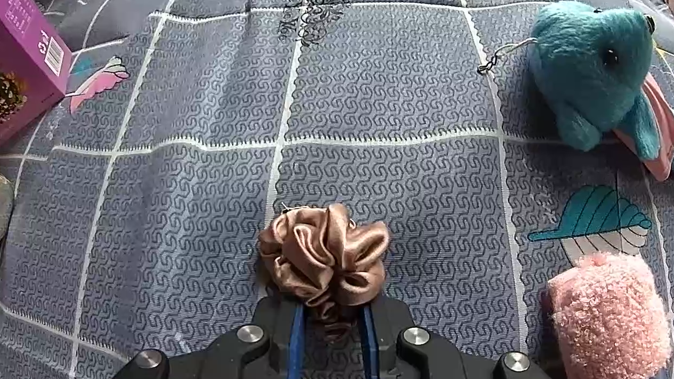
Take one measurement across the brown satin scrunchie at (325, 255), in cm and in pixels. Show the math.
Real size ≈ 3.0 cm
Edge pixels: (290, 294), (358, 225)
Size in the image = √((358 − 290)² + (294 − 225)²) = 97 px
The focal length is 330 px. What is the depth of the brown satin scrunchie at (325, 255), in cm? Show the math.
Depth = focal length × real size / size in the image = 330 × 3.0 / 97 = 10.2 cm
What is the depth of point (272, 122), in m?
0.16
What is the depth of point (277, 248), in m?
0.10
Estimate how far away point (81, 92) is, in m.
0.19
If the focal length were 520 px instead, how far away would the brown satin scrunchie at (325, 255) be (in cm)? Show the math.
Depth = focal length × real size / size in the image = 520 × 3.0 / 97 = 16.1 cm
